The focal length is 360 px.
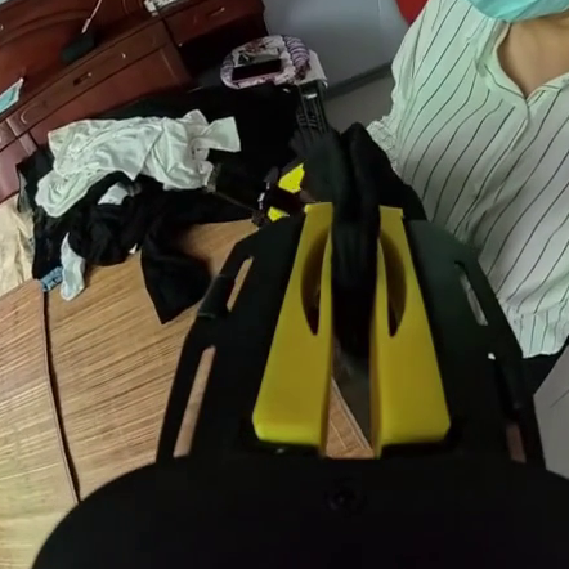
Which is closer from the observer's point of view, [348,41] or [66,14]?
[66,14]

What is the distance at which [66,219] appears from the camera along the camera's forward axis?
1777mm

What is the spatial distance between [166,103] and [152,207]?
0.67 meters

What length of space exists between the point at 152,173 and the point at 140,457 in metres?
1.20

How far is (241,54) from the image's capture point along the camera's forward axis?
2.03 meters

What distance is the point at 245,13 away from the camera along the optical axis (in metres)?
1.74

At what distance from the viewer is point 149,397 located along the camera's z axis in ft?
4.57

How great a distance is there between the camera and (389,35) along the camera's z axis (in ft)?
8.42

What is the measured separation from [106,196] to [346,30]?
224.6 cm

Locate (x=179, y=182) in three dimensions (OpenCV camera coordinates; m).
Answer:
(-0.490, -0.450, 1.598)

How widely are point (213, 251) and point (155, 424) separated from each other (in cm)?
73.7

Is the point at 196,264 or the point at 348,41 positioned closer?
the point at 196,264

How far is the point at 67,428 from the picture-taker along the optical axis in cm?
143.1

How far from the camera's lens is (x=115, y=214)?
1.63m

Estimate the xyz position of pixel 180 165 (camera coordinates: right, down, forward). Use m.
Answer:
(-0.490, -0.528, 1.592)

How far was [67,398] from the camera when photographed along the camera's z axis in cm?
148.3

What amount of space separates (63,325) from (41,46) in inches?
63.74

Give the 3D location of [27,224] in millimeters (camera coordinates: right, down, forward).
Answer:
(-1592, -289, 1945)

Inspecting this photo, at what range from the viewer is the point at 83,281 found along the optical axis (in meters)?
1.69

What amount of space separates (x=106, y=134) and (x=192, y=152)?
1.660 ft
